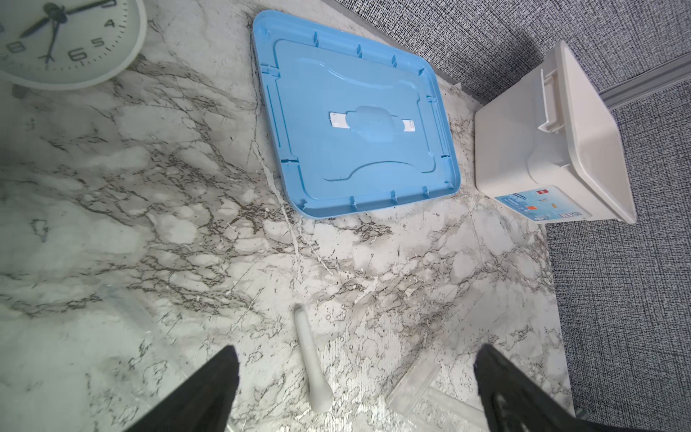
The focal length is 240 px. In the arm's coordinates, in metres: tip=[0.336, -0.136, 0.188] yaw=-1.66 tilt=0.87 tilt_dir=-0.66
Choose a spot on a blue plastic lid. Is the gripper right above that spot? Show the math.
Blue plastic lid: pixel (363, 143)
Where the gripper would land: (254, 314)
Offset right in the image ≈ 0.128 m
Offset up in the image ≈ 0.212 m
Image right, in the arm's axes = (cos(yaw), sin(yaw)) = (cos(-1.66), sin(-1.66)) = (-0.089, -0.996)
Image up, in the arm's axes = (-sin(yaw), cos(yaw)) = (0.996, -0.089)
Move = offset right × image right + offset up × image up = 0.128 × (-0.089, -0.996) + 0.212 × (0.996, -0.089) = (0.200, -0.146) m
New position = tip + move = (0.336, -0.136) + (0.200, -0.146) = (0.536, -0.282) m
Distance to move = √(0.200² + (-0.146)²) = 0.248 m
Lined up (within 0.02 m)? 0.248 ≥ 0.02, so no
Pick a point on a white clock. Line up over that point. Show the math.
White clock: pixel (70, 42)
Where the gripper would land: (254, 314)
Offset right in the image ≈ -0.148 m
Offset up in the image ≈ 0.186 m
Image right, in the arm's axes = (cos(yaw), sin(yaw)) = (cos(-1.66), sin(-1.66)) = (-0.089, -0.996)
Image up, in the arm's axes = (-sin(yaw), cos(yaw)) = (0.996, -0.089)
Move = offset right × image right + offset up × image up = -0.148 × (-0.089, -0.996) + 0.186 × (0.996, -0.089) = (0.198, 0.131) m
New position = tip + move = (0.336, -0.136) + (0.198, 0.131) = (0.534, -0.005) m
Distance to move = √(0.198² + 0.131²) = 0.237 m
Lined up to begin with (within 0.02 m)? 0.237 ≥ 0.02, so no
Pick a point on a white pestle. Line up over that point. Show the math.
White pestle: pixel (320, 390)
Where the gripper would land: (254, 314)
Offset right in the image ≈ 0.066 m
Offset up in the image ≈ -0.071 m
Image right, in the arm's axes = (cos(yaw), sin(yaw)) = (cos(-1.66), sin(-1.66)) = (-0.089, -0.996)
Image up, in the arm's axes = (-sin(yaw), cos(yaw)) = (0.996, -0.089)
Move = offset right × image right + offset up × image up = 0.066 × (-0.089, -0.996) + (-0.071) × (0.996, -0.089) = (-0.077, -0.059) m
New position = tip + move = (0.336, -0.136) + (-0.077, -0.059) = (0.259, -0.195) m
Distance to move = √((-0.077)² + (-0.059)²) = 0.097 m
Lined up to begin with (within 0.02 m)? 0.097 ≥ 0.02, so no
